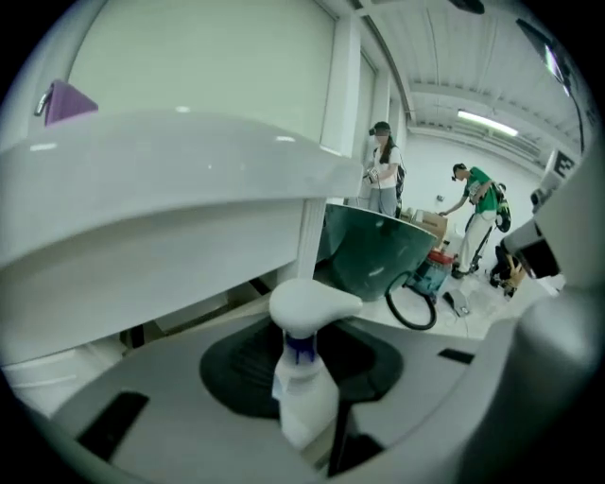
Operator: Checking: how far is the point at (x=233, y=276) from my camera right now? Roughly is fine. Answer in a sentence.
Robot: The distance between the lens and the point at (x=233, y=276) is 13 cm.
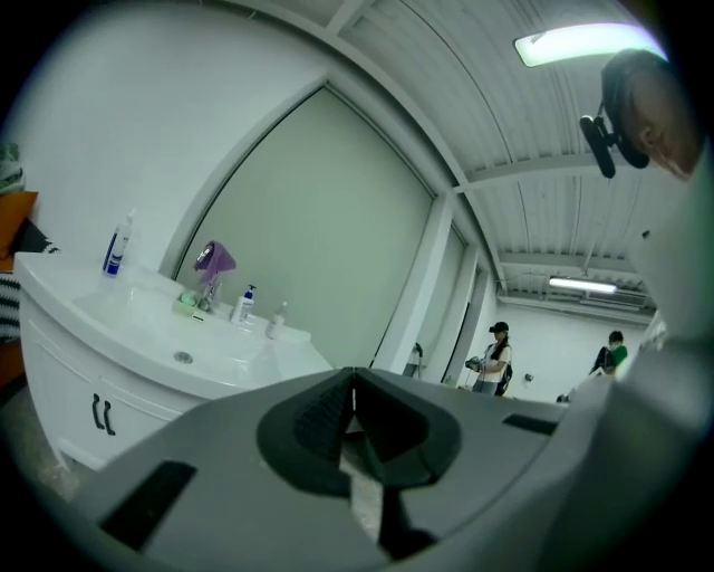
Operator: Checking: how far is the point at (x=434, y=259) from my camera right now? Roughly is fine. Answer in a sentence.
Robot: The distance between the lens and the point at (x=434, y=259) is 154 cm.
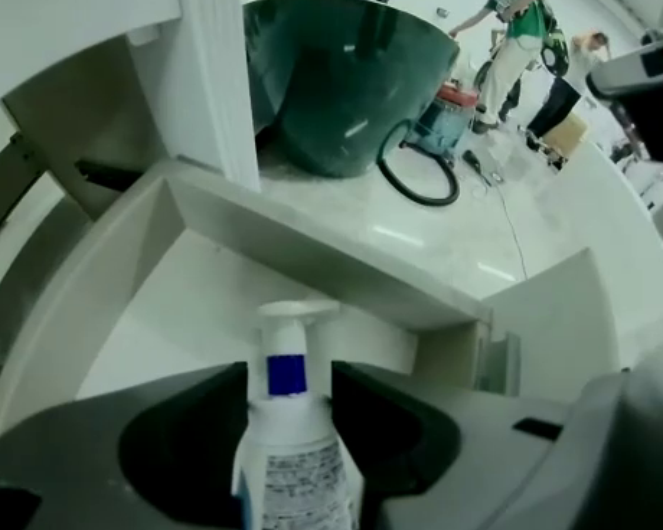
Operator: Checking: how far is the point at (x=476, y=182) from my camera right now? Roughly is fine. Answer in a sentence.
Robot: The distance between the lens and the point at (x=476, y=182) is 119 cm.
